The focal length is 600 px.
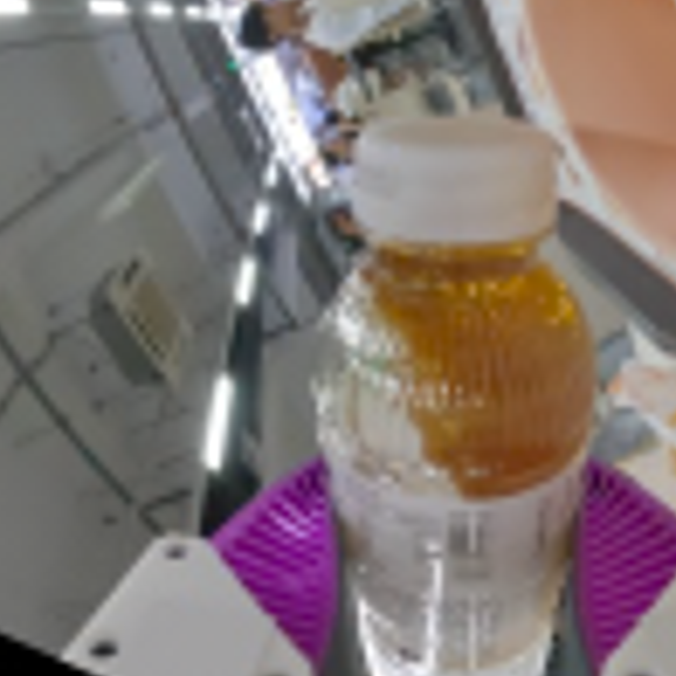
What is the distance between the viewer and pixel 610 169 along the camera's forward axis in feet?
0.44

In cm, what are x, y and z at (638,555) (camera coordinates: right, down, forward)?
(5.2, 4.2, 9.6)

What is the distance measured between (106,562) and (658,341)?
462.3 cm

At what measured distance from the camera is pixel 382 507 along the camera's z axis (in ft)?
0.35

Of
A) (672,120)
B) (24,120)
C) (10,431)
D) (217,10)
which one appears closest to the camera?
(672,120)

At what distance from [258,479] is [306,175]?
4361 millimetres

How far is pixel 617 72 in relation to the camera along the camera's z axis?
0.13m

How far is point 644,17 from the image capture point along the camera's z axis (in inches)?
4.58

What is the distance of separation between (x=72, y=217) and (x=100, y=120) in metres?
1.51

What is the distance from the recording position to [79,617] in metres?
3.54

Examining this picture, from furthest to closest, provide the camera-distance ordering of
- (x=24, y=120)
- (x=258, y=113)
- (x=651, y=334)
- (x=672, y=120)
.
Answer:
(x=258, y=113)
(x=24, y=120)
(x=651, y=334)
(x=672, y=120)

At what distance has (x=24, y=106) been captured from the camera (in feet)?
15.67

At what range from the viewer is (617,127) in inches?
5.21

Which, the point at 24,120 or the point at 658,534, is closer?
the point at 658,534

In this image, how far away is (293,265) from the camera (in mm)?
8421

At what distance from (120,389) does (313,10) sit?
12.612ft

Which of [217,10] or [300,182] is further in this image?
[300,182]

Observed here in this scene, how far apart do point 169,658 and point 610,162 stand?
144 millimetres

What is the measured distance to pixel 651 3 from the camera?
11.3 centimetres

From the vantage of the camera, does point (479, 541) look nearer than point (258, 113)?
Yes

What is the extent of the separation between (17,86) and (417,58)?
372.9 centimetres

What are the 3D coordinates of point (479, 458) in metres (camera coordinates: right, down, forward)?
(0.022, 0.020, 0.095)

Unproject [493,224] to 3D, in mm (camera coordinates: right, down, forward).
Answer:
(23, -17, 88)
